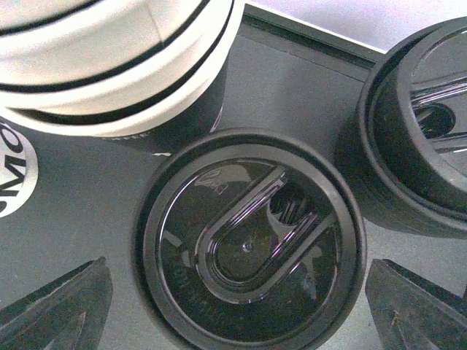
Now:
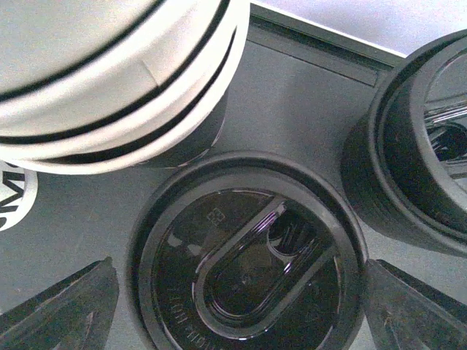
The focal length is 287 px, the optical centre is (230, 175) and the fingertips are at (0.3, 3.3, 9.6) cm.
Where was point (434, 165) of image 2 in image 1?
[420, 141]
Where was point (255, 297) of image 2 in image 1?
[256, 265]
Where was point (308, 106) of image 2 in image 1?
[302, 99]
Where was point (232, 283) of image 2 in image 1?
[234, 251]
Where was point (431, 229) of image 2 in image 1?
[419, 204]
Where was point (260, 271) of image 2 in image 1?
[261, 240]
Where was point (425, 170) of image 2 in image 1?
[413, 146]
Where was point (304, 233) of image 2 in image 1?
[304, 205]
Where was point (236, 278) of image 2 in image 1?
[238, 246]
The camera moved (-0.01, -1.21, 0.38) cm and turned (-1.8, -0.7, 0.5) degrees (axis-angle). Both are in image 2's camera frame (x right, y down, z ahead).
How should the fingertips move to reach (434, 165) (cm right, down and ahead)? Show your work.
Same point in image 1: (420, 141)
Lens distortion: small
Corrected for the turn = (420, 141) rotated by (1.8, 0.7, -0.5) degrees = (426, 130)
Parallax in y = 130 − 165 = -35 px
Pixels from centre = 130 − 175 = -45 px
Depth = (focal length × move down − pixels from centre × move ahead) ÷ parallax = (287 × (-1.21) − (-45) × 0.38) ÷ (-35) = (-347.27 − (-17.1)) ÷ (-35) = -330.17 ÷ (-35) = 9.4 cm
Right of the camera = (x − centre x) × depth ÷ focal length = (434 − 230) × 9.4 ÷ 287 = 6.7 cm
Down from the camera = (y − centre y) × depth ÷ focal length = (165 − 175) × 9.4 ÷ 287 = -0.3 cm
Offset = (right, down, depth) − fingertips = (6.7, -0.3, 9.4) − (0.3, 3.3, 9.6) = (6.4, -3.6, -0.2) cm
Between the fingers? no
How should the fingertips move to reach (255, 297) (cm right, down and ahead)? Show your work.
Same point in image 1: (256, 265)
Lens distortion: small
Corrected for the turn = (256, 265) rotated by (1.8, 0.7, -0.5) degrees = (260, 255)
Parallax in y = 255 − 297 = -42 px
Pixels from centre = 255 − 175 = 80 px
Depth = (focal length × move down − pixels from centre × move ahead) ÷ parallax = (287 × (-1.21) − 80 × 0.38) ÷ (-42) = (-347.27 − 30.4) ÷ (-42) = -377.67 ÷ (-42) = 9.0 cm
Right of the camera = (x − centre x) × depth ÷ focal length = (255 − 230) × 9.0 ÷ 287 = 0.8 cm
Down from the camera = (y − centre y) × depth ÷ focal length = (297 − 175) × 9.0 ÷ 287 = 3.8 cm
Offset = (right, down, depth) − fingertips = (0.8, 3.8, 9.0) − (0.3, 3.3, 9.6) = (0.5, 0.5, -0.6) cm
Between the fingers? yes
